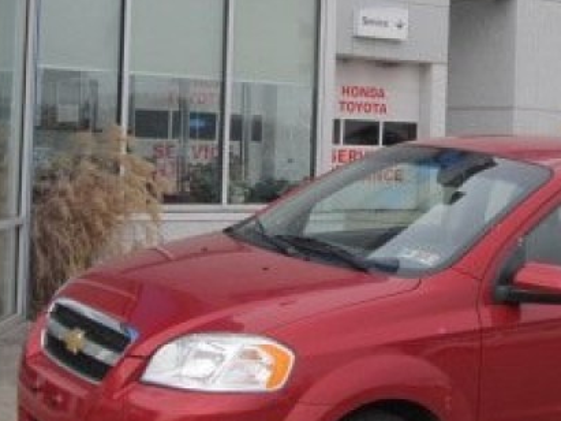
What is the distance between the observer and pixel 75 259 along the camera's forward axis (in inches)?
384

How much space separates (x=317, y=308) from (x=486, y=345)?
698mm

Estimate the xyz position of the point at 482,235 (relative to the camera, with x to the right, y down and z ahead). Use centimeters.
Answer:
(80, 10, 487)

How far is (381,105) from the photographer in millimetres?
13773

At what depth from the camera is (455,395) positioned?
459cm

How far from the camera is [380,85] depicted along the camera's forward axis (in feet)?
45.0

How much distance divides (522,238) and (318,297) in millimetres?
933

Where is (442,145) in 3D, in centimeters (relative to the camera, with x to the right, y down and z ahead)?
(77, -31, 581)

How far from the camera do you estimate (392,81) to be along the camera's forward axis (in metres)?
13.8

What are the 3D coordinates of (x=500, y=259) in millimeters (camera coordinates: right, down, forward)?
(859, 190, 4815)

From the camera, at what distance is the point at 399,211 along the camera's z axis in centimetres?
529

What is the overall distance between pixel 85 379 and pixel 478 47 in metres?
10.5

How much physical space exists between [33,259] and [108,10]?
103 inches

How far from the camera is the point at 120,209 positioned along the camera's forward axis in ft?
32.8

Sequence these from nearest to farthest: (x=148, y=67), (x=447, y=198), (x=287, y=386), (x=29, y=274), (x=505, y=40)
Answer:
(x=287, y=386)
(x=447, y=198)
(x=29, y=274)
(x=148, y=67)
(x=505, y=40)

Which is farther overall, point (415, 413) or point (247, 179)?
point (247, 179)

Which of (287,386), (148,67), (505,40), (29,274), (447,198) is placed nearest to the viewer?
(287,386)

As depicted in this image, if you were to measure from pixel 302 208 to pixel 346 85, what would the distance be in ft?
26.0

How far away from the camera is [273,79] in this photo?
480 inches

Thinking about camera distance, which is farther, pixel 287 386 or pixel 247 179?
pixel 247 179

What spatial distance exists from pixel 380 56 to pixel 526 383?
884cm

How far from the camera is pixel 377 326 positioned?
446 centimetres
